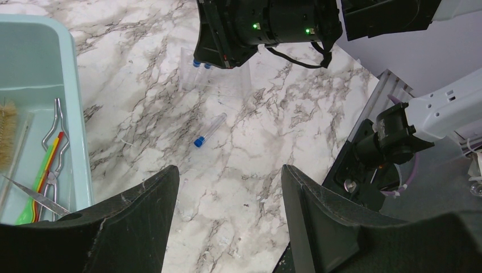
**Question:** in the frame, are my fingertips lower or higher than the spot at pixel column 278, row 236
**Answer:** The fingertips are higher in the frame.

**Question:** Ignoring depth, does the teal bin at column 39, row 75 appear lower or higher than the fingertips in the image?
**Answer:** In the image, the teal bin at column 39, row 75 appears higher than the fingertips.

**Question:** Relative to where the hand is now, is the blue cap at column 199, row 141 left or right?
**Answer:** Left.

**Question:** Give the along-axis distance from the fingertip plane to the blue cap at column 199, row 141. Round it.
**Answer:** Looks like 18cm.

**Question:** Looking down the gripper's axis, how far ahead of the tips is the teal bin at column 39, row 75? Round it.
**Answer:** 19cm in the pointing direction.

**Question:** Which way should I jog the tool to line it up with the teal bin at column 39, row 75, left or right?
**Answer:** That's left.

